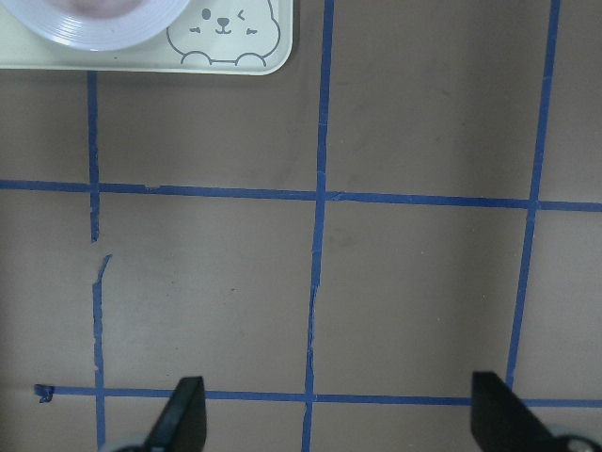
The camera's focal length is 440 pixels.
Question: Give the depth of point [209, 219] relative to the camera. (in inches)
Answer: approximately 18.8in

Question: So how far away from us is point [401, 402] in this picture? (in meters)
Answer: approximately 0.521m

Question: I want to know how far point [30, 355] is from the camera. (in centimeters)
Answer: approximately 49.6cm

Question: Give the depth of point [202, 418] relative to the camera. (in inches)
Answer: approximately 5.6in

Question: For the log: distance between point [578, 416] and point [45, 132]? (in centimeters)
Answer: approximately 69.5cm

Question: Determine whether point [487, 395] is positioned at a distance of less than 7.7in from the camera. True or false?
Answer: true

